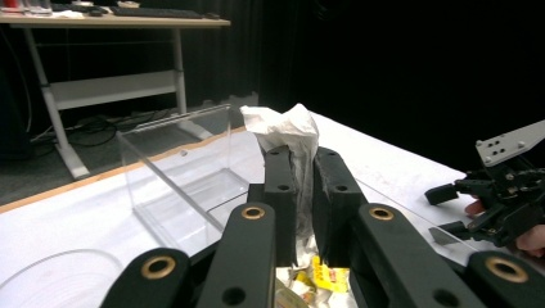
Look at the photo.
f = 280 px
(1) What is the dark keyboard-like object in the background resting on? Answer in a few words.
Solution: On the desk
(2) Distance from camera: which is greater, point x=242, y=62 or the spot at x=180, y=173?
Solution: Point x=242, y=62
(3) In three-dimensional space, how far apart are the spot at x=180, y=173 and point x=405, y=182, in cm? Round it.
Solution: ~36 centimeters
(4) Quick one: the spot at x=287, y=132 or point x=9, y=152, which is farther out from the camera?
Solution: Point x=9, y=152
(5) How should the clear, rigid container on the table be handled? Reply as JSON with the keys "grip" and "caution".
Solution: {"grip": "hold it gently by its walls", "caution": "avoid squeezing hard or knocking it, as it could crack or scratch"}
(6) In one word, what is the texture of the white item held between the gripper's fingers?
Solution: Crumpled
